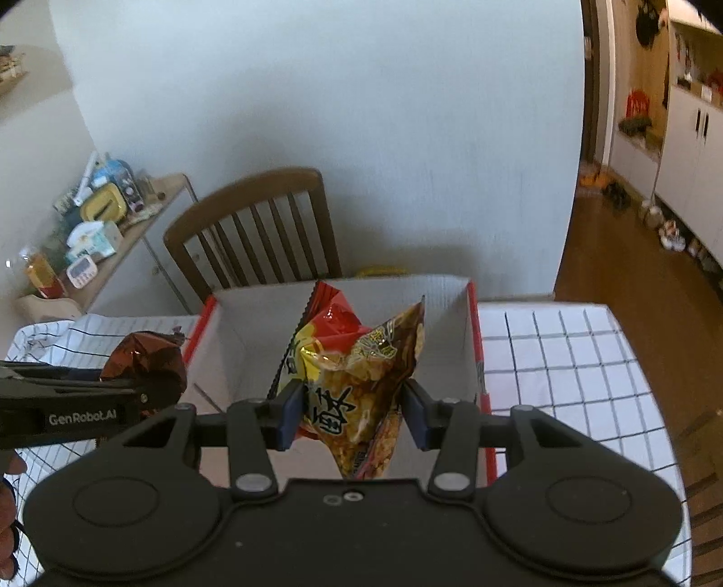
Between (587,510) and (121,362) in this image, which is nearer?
(587,510)

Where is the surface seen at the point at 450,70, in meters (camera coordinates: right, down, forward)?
(0.255, -0.633, 0.705)

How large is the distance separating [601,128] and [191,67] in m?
2.823

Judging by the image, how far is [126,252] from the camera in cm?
71.8

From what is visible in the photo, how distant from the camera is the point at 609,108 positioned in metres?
1.671

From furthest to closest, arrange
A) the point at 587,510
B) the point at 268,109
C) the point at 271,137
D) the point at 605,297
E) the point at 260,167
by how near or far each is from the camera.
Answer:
the point at 605,297, the point at 260,167, the point at 271,137, the point at 268,109, the point at 587,510

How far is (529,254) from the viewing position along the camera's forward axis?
1.123 meters

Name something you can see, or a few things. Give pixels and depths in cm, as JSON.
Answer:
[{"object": "red-and-yellow snack bag", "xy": [353, 361], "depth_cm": 13.7}]

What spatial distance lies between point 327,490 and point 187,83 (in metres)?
1.104

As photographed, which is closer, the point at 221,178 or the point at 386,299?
the point at 386,299

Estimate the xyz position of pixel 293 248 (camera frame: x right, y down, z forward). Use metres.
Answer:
(-0.184, -0.180, 0.995)

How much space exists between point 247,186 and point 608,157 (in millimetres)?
2756

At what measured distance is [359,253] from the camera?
118.4 cm

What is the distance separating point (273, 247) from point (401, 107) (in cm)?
55.3

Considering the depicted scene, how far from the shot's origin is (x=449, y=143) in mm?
865

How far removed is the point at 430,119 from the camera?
81.8 cm

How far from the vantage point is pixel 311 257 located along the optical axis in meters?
1.006

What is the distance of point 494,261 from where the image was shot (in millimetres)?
1162
